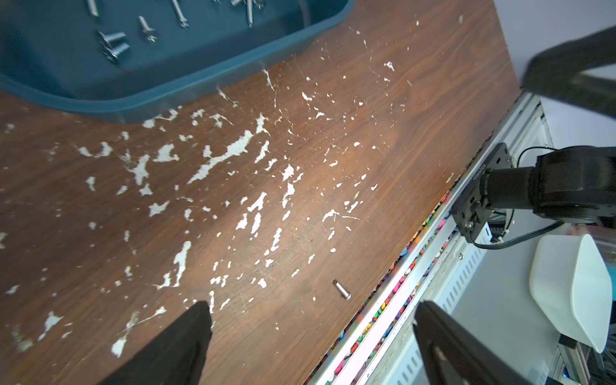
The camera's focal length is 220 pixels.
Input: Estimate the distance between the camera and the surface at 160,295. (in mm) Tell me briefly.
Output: Maybe 169 mm.
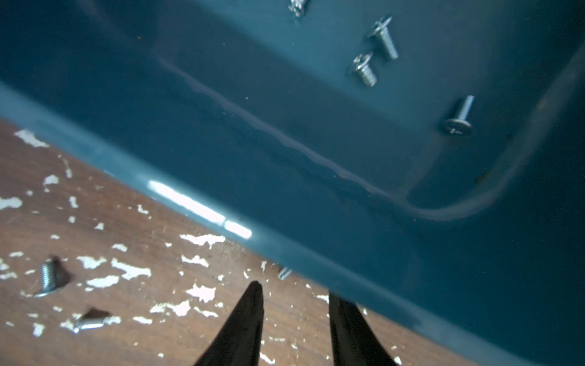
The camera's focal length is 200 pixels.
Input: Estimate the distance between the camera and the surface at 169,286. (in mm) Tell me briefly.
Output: Maybe 118 mm.
